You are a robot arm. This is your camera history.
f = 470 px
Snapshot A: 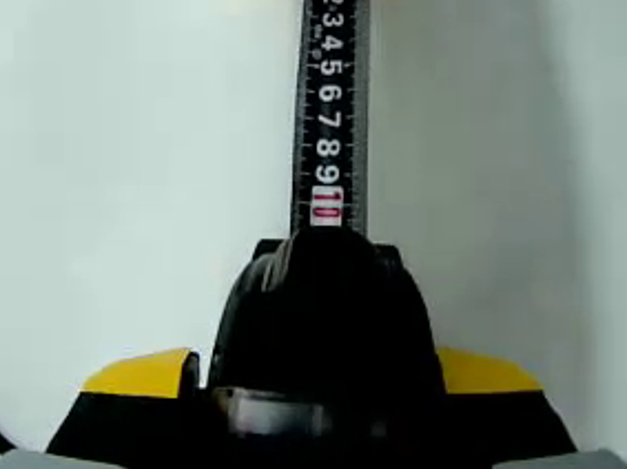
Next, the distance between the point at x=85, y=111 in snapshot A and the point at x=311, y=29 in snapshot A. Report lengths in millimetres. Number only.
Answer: 95
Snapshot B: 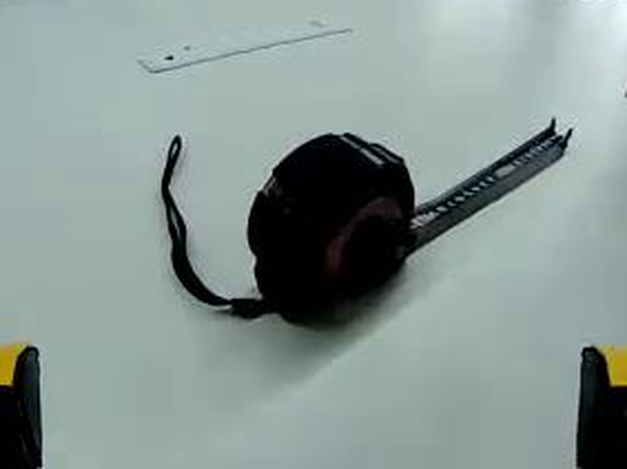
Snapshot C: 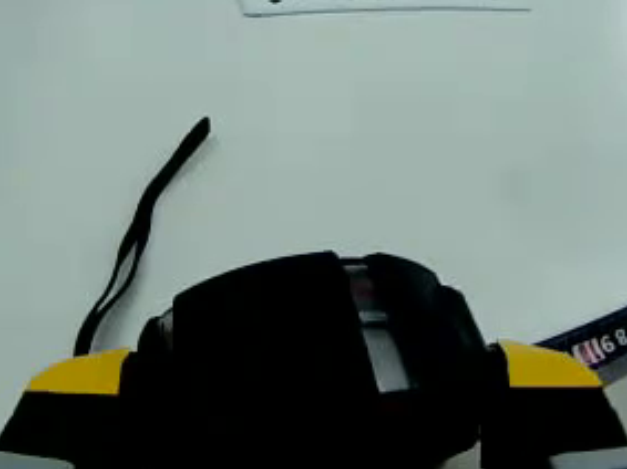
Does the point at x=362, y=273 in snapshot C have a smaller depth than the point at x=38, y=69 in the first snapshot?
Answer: Yes.
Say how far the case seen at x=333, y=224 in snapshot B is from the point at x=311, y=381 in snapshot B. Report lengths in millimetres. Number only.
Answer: 76
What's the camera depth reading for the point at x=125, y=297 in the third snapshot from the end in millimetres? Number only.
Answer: 156
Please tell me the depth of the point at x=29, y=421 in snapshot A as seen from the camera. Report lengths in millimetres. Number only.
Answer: 148
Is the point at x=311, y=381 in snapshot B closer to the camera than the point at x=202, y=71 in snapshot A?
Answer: No.
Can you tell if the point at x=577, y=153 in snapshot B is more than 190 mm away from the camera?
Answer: Yes.
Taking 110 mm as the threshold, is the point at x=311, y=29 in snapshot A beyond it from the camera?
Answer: Yes.
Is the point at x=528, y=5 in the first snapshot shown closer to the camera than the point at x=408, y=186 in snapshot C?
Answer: Yes.
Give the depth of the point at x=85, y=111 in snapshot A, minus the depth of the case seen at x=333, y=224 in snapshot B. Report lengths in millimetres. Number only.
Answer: -41
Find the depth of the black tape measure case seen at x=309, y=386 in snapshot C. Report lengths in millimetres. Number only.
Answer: 78
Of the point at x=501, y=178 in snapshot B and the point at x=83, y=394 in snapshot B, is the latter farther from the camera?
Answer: No.
